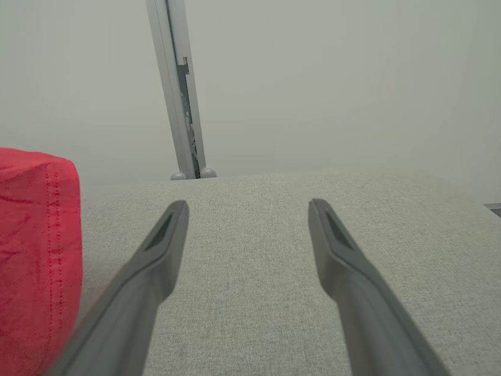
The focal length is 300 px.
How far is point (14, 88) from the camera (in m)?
0.640
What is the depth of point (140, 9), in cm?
58.4
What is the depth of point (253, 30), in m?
0.617
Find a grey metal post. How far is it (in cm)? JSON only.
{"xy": [172, 62], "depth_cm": 63.9}
